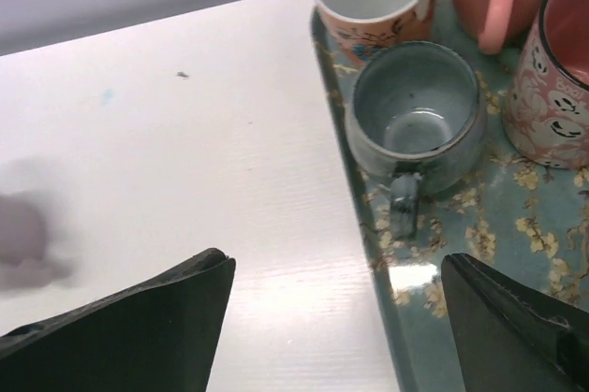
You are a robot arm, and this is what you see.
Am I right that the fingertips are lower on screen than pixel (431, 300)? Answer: No.
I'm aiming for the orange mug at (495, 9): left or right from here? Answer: Right.
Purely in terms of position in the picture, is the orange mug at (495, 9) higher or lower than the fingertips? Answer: The orange mug at (495, 9) is higher in the picture.
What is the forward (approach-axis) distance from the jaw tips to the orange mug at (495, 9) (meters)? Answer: Roughly 0.170 metres ahead of the tips.
